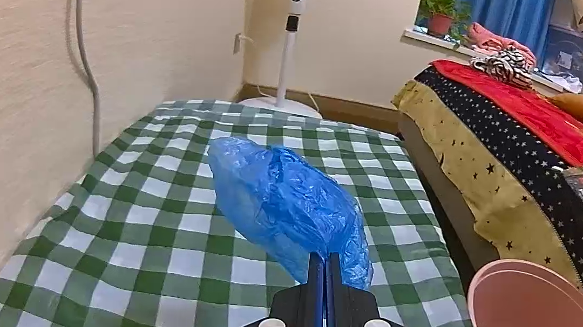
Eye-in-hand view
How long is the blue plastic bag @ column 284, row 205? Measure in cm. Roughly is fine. It's 9 centimetres long.
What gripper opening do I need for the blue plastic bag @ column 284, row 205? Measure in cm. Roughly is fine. Somewhere near 4 centimetres.
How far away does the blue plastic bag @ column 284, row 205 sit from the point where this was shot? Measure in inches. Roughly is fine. About 5 inches from the camera.
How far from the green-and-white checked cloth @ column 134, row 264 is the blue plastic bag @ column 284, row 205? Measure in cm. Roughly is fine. Just about 23 centimetres.
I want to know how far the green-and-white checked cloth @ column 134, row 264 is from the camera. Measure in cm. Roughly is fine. 27 centimetres.
